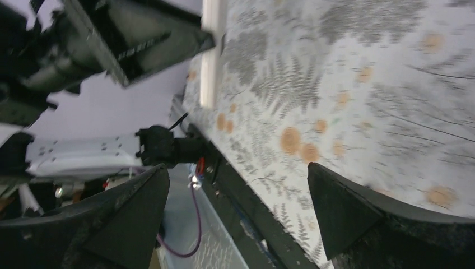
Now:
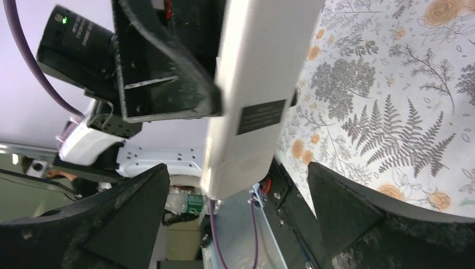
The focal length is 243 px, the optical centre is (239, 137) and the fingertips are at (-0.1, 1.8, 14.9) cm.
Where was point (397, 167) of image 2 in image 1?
[291, 110]
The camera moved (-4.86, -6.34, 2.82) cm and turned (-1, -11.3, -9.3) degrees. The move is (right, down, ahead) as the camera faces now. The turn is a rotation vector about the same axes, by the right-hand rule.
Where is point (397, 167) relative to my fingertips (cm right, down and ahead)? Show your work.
In image 1: (291, 110)
Lens distortion: small
Corrected for the turn = (291, 110) rotated by (1, 11.3, 9.3) degrees = (348, 117)
Shift in y = 117 - 167 = -50 px
Pixels from centre = 117 - 137 = -20 px
Depth = (focal length × move down - pixels from centre × move ahead) / shift = (243 × (-6.34) - (-20) × 2.82) / (-50) = (-1540.62 - (-56.4)) / (-50) = -1484.22 / (-50) = 29.7 cm
Right of the camera ≈ 19.5 cm
Down from the camera ≈ 3.7 cm
Offset = (right, down, depth) - fingertips = (19.5, 3.7, 29.7) - (-0.1, 1.8, 14.9) = (19.6, 1.9, 14.8) cm
Is that point where the fingertips would close? no
